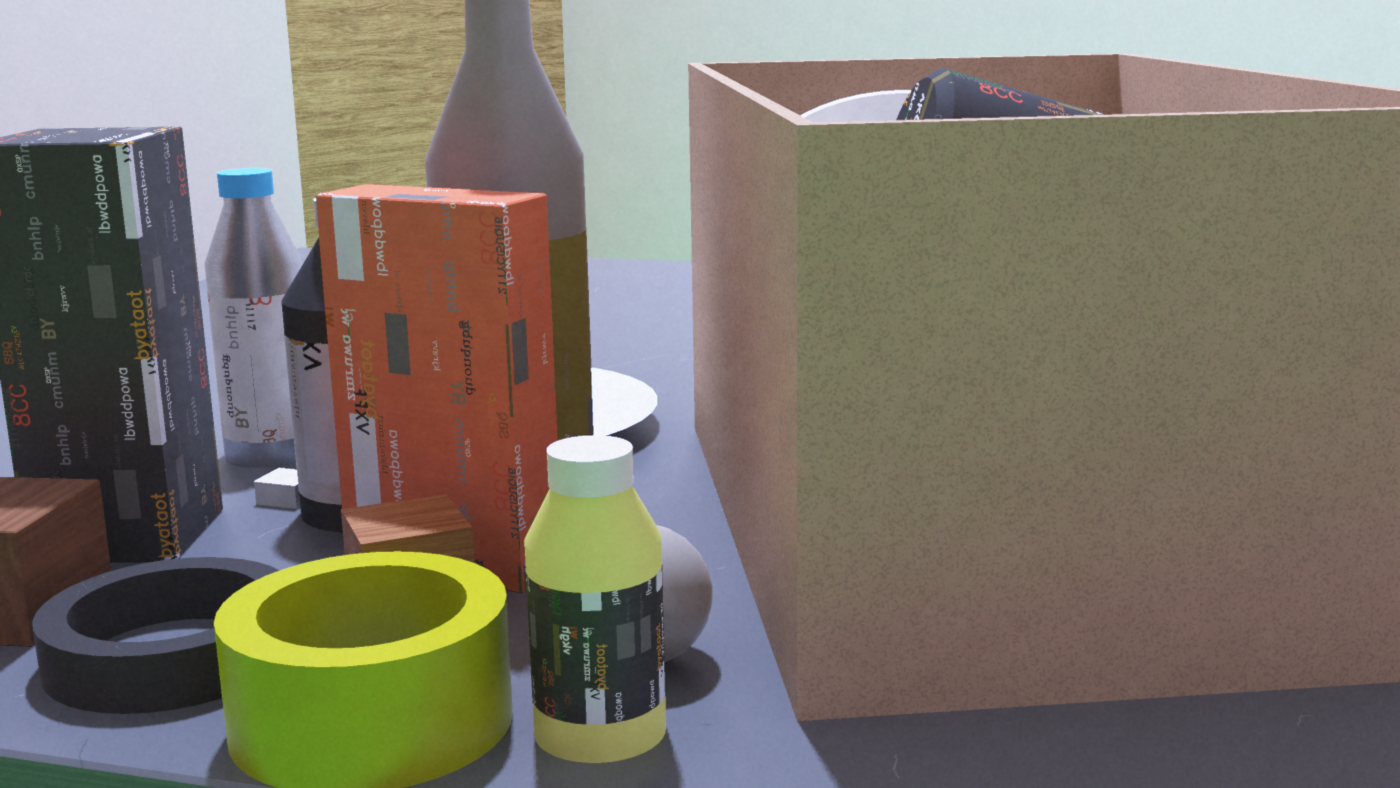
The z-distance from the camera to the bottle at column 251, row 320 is 846 millimeters.
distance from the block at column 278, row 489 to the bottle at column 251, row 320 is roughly 106 millimeters
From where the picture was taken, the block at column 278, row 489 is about 800 millimeters away.
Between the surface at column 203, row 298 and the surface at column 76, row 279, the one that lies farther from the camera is the surface at column 203, row 298.
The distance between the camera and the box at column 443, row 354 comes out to 669 millimeters.
